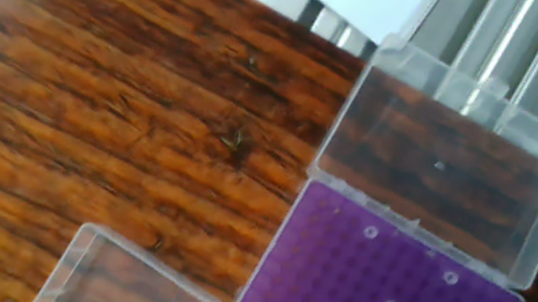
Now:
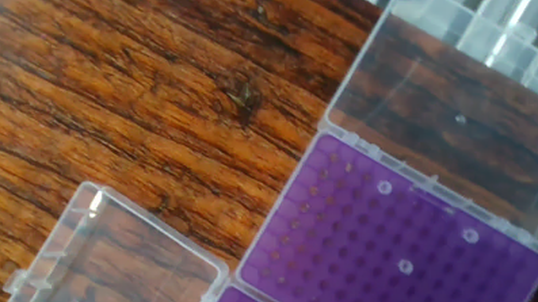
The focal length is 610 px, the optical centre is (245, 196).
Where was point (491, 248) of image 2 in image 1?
[469, 289]
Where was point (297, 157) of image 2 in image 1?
[287, 200]
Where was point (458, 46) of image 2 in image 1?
[436, 97]
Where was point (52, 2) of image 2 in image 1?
[53, 50]
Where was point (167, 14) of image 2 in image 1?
[163, 63]
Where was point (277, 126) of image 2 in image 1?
[267, 169]
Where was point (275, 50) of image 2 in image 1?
[266, 98]
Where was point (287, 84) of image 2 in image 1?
[278, 130]
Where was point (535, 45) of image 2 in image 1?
[507, 97]
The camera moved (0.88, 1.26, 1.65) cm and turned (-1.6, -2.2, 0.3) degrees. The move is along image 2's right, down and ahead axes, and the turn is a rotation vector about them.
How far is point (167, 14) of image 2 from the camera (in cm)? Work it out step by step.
Match in image 1: (163, 63)
Lens distortion: small
Corrected for the turn = (163, 63) rotated by (1.6, 2.2, -0.3) degrees = (186, 46)
Shift in y = 46 - 14 = 32 px
Pixels from centre = 46 - 196 = -150 px
Depth = (focal length * move down - pixels from centre * move ahead) / shift = (610 * 1.26 - (-150) * 1.65) / 32 = (768.6 - (-247.5)) / 32 = 1016.1 / 32 = 31.8 cm
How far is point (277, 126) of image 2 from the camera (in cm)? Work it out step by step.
Match in image 1: (267, 169)
Lens distortion: small
Corrected for the turn = (267, 169) rotated by (1.6, 2.2, -0.3) degrees = (290, 152)
Shift in y = 152 - 126 = 26 px
Pixels from centre = 152 - 196 = -44 px
Depth = (focal length * move down - pixels from centre * move ahead) / shift = (610 * 1.26 - (-44) * 1.65) / 26 = (768.6 - (-72.6)) / 26 = 841.2 / 26 = 32.4 cm
